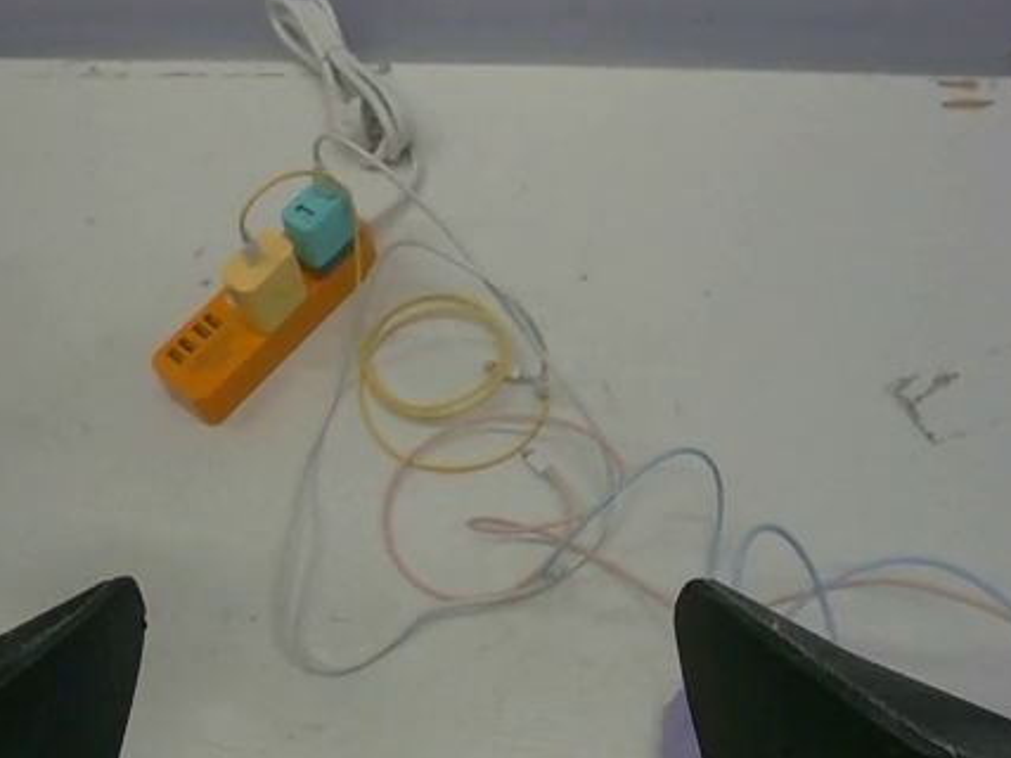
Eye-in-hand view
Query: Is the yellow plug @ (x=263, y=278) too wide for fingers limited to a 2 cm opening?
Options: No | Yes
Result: Yes
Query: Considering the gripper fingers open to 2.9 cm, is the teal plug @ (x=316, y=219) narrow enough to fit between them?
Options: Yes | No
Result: No
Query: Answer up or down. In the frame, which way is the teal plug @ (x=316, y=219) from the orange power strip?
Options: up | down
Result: up
